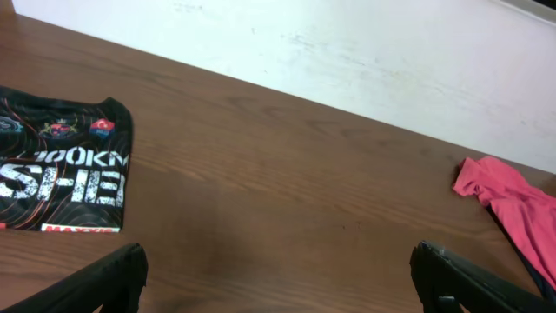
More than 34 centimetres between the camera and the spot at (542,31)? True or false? true
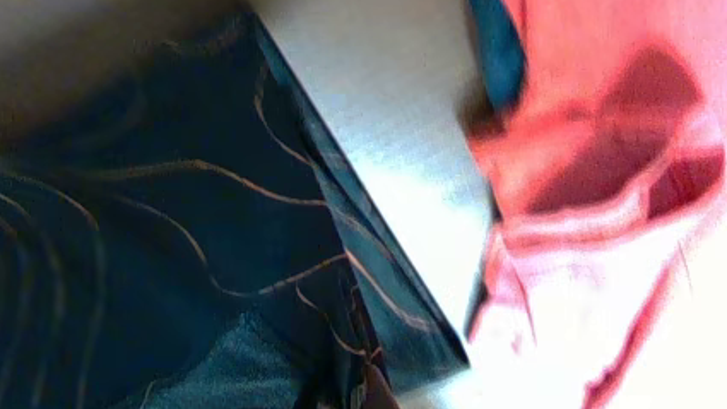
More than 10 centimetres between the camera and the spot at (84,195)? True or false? true
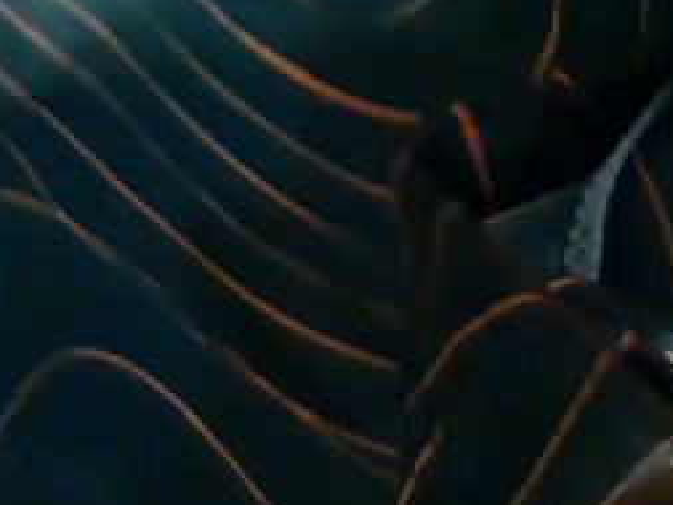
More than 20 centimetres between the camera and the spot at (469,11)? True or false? false
